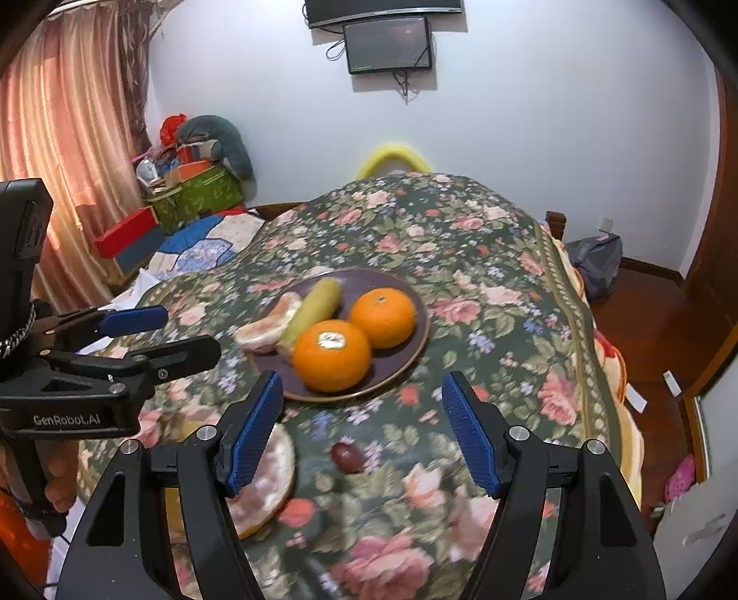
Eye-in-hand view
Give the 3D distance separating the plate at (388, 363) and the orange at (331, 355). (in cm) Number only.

6.7

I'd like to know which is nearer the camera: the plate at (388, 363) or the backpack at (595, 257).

plate

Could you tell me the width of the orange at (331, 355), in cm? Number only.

6.5

